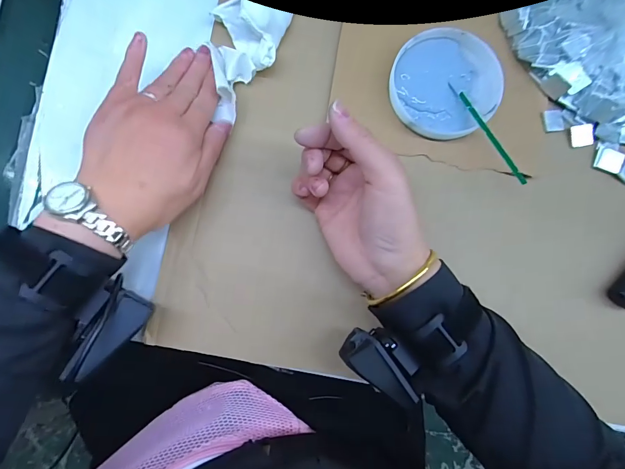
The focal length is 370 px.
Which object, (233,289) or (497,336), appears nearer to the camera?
(497,336)

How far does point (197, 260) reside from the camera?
1.083ft

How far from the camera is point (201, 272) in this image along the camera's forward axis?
32.9cm

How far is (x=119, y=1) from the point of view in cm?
35.7

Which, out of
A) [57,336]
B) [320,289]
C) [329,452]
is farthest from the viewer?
[329,452]

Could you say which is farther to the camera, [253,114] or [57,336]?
[253,114]

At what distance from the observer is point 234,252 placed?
334mm

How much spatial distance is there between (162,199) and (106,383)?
0.329 m

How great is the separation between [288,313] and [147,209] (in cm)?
14.5

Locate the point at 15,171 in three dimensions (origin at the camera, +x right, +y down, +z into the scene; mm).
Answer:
(-276, -58, 340)

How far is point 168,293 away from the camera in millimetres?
327

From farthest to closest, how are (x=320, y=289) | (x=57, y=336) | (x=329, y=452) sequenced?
(x=329, y=452) → (x=320, y=289) → (x=57, y=336)

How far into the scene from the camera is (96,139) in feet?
0.923

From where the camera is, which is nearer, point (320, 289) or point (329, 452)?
point (320, 289)

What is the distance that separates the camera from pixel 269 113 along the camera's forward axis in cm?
35.1

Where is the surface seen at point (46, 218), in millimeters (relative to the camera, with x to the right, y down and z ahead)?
(-177, -10, 244)

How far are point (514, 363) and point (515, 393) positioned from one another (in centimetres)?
2.0

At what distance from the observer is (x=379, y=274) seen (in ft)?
0.876

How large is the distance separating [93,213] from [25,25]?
0.824 feet

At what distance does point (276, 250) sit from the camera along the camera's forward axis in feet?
1.102

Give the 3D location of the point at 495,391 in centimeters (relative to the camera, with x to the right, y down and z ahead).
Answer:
(12.9, 11.0, 25.6)

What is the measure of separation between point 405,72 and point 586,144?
0.609 ft

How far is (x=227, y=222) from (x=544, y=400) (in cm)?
28.6
